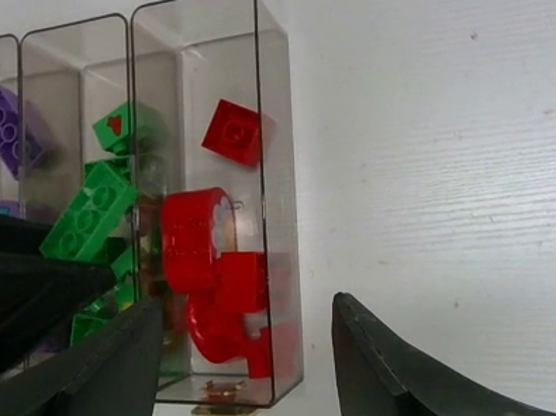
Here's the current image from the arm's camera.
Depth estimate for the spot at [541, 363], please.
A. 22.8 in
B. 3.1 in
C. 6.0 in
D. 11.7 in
D
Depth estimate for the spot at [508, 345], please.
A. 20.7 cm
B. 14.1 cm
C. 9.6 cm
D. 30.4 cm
D
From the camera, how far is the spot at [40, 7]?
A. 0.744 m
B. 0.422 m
B
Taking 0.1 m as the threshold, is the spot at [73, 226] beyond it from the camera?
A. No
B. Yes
B
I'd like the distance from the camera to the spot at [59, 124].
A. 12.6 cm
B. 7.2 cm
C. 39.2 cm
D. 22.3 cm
C
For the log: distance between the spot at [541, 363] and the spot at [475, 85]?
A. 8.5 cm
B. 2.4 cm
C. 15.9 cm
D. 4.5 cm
C
